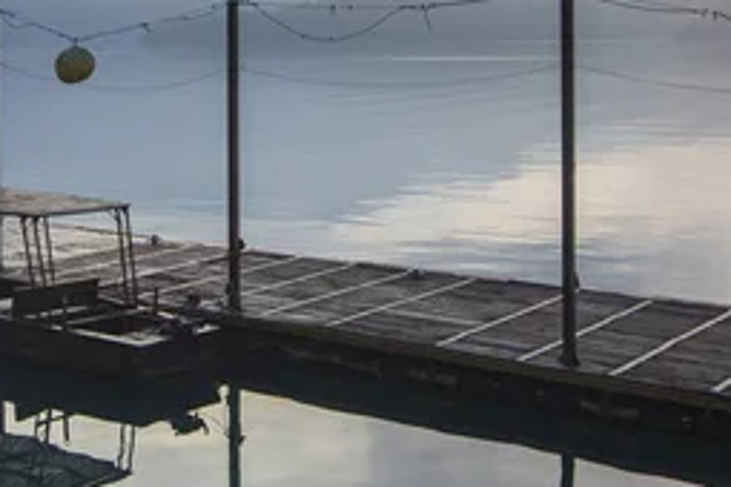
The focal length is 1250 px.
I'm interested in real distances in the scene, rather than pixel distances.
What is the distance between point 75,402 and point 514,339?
7488 millimetres

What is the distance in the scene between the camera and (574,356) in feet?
62.5

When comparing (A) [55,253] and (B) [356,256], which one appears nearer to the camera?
(A) [55,253]

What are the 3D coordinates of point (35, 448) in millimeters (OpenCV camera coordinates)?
(-5161, 3228, 19465)

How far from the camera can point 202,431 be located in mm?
20516

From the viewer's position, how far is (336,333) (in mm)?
20960

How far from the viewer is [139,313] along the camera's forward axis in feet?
71.3

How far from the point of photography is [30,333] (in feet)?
69.1

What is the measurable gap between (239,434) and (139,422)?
1.77m

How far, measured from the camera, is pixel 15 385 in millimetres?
22582

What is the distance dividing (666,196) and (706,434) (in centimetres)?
3716

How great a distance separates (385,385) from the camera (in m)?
21.8

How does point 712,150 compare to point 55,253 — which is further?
point 712,150

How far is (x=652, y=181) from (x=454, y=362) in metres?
40.8

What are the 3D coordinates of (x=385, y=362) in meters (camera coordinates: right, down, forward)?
(0.29, 1.91, 20.76)

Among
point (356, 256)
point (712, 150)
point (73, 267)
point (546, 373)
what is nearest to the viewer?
point (546, 373)

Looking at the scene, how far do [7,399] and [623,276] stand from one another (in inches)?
812

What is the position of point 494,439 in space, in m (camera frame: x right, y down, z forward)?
(1.93, 2.99, 20.07)

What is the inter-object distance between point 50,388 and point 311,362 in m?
4.75

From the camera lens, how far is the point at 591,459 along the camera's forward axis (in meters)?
19.1

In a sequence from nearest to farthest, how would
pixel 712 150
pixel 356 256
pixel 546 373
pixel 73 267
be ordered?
pixel 546 373 < pixel 73 267 < pixel 356 256 < pixel 712 150

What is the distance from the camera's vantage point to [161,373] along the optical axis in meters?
20.3

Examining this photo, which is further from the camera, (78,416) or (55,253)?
(55,253)
